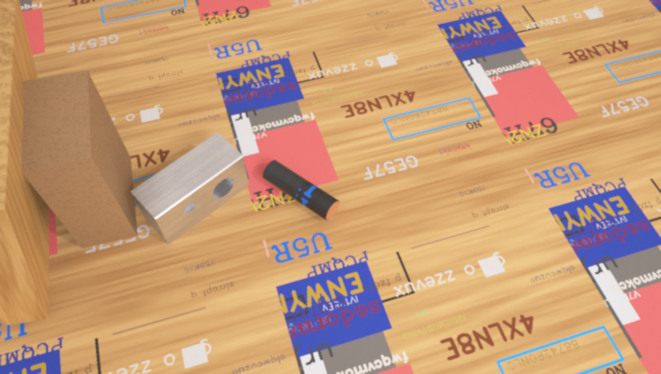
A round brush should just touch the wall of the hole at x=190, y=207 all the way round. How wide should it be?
8 mm

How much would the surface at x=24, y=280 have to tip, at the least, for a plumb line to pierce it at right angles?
90°

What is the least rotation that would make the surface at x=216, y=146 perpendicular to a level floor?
90°

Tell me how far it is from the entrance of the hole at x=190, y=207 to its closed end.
3 mm

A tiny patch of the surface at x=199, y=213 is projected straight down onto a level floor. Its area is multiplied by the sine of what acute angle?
0°

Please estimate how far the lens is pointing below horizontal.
57°

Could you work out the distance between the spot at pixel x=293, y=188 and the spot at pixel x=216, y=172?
48 mm

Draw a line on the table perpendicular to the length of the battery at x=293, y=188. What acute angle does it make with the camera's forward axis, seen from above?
37°

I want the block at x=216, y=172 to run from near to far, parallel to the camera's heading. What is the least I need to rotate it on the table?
46°

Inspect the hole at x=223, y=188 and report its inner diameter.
16 mm

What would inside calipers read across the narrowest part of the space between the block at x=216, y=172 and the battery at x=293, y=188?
9 mm

